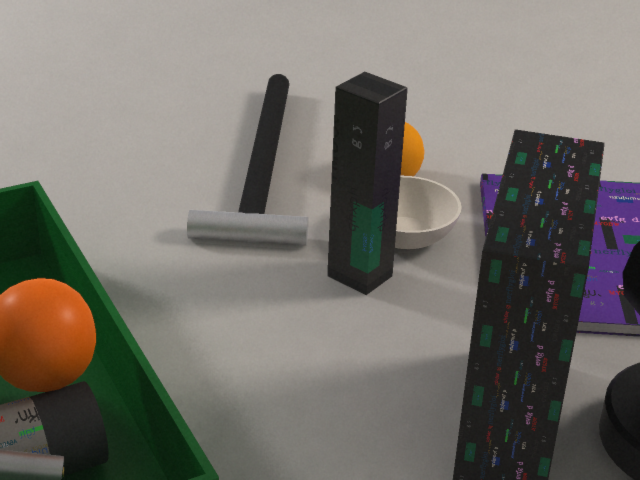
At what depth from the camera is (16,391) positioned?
0.911m

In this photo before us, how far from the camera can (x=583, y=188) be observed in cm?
79.4

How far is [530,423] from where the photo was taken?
0.792m

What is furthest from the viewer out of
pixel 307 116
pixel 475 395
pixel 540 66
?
pixel 540 66

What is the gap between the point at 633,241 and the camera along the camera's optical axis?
1.099m

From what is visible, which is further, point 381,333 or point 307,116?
point 307,116

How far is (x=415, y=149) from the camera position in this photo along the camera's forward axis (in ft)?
3.814

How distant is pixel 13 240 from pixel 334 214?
286 millimetres

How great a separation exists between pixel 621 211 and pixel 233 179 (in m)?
0.383

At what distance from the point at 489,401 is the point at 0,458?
322 millimetres

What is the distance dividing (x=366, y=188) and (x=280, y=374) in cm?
16.9

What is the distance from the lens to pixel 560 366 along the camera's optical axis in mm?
760

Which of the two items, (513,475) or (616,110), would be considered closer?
(513,475)

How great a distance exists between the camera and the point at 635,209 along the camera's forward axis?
3.763 ft

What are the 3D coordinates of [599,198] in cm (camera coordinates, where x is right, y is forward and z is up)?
(27.4, 116.2, 4.1)

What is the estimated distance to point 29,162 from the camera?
121.0cm

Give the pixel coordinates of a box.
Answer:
(528,307)

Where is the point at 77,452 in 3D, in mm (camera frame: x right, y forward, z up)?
(-166, 809, -145)
